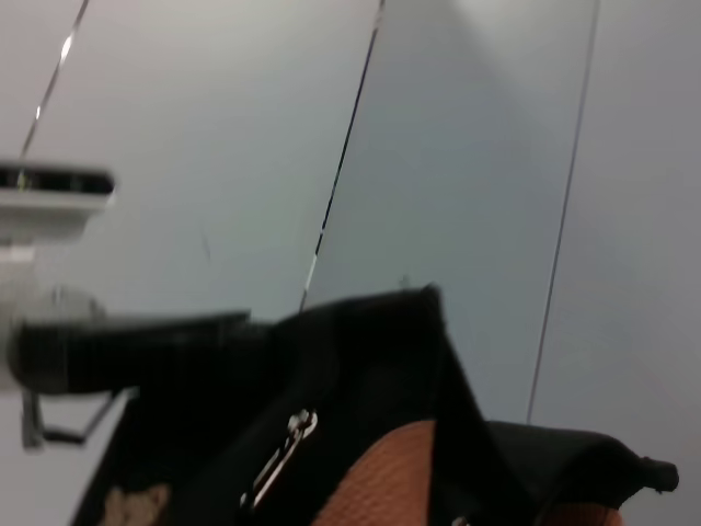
From where the camera sits, does the spot at (279, 171) lie nearer than the spot at (455, 217)?
No
Quick check: how far is the spot at (363, 79) from the spot at (77, 103)? Tell me briefly.
About 0.433 m, straight-line.
Relative to the camera, is the spot at (77, 103) nearer than the spot at (264, 20)?
Yes
Depth estimate for the spot at (363, 79), please. Tell me briefly.
1.030 m from the camera.
Could you estimate how far the spot at (516, 391) is from the camera? Tell me briefly.
Around 0.666 m.
What's the camera's distance to the spot at (635, 232)? Answer in a sentence.
The depth is 0.638 m.
